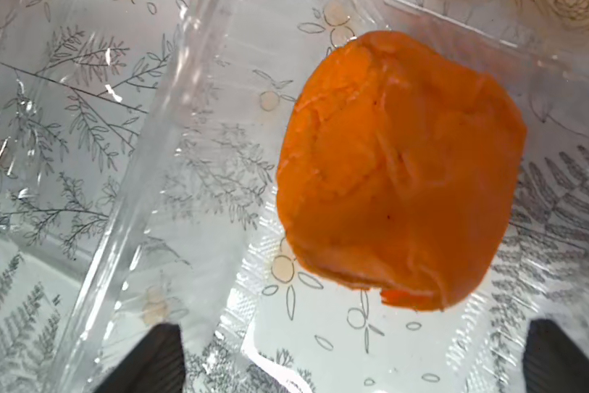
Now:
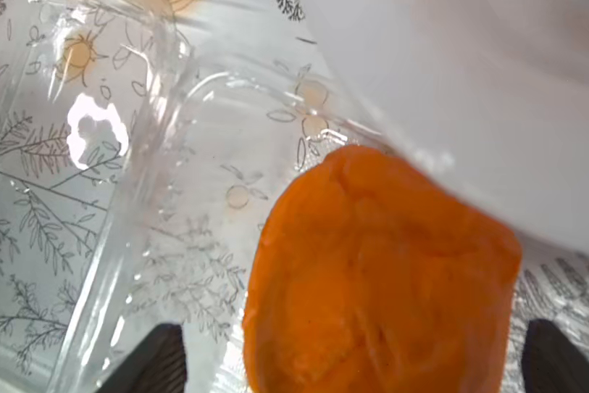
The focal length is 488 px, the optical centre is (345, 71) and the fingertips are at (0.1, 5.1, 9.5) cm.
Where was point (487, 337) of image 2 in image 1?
[493, 178]
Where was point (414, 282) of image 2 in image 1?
[429, 123]
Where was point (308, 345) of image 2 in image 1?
[336, 169]
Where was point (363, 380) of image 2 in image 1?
[383, 193]
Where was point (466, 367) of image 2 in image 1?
[473, 196]
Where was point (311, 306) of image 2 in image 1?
[340, 139]
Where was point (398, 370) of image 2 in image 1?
[414, 185]
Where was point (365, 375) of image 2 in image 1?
[385, 190]
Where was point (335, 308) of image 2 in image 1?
[361, 138]
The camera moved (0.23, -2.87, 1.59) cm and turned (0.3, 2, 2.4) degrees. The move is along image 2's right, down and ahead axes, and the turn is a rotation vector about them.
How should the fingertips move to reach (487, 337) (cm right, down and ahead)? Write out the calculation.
Same point in image 1: (493, 178)
Lens distortion: small
With the camera's turn undone = (493, 178) rotated by (-0.3, -2, -2.4) degrees = (479, 174)
Shift in y = 174 - 337 = -163 px
Pixels from centre = 174 - 71 = 103 px
Depth = (focal length * move down - pixels from centre * move ahead) / shift = (488 * (-2.87) - 103 * 1.59) / (-163) = (-1400.56 - 163.77) / (-163) = -1564.33 / (-163) = 9.6 cm
Right of the camera ≈ 2.8 cm
Down from the camera ≈ 4.9 cm
From the fingertips = (right, down, depth) - fingertips = (2.8, 4.9, 9.6) - (0.1, 5.1, 9.5) = (2.7, -0.2, 0.1) cm
Is that point where the fingertips would close? maybe
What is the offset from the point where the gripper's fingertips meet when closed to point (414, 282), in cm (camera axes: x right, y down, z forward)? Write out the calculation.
Same point in image 1: (429, 123)
Lens distortion: small
With the camera's turn undone = (429, 123) rotated by (-0.3, -2, -2.4) degrees = (414, 122)
Shift in y = 122 - 282 = -160 px
Pixels from centre = 122 - 71 = 51 px
Depth = (focal length * move down - pixels from centre * move ahead) / shift = (488 * (-2.87) - 51 * 1.59) / (-160) = (-1400.56 - 81.09) / (-160) = -1481.65 / (-160) = 9.3 cm
Right of the camera ≈ 1.3 cm
Down from the camera ≈ 3.7 cm
From the fingertips = (right, down, depth) - fingertips = (1.3, 3.7, 9.3) - (0.1, 5.1, 9.5) = (1.2, -1.4, -0.2) cm
Is that point where the fingertips would close? maybe
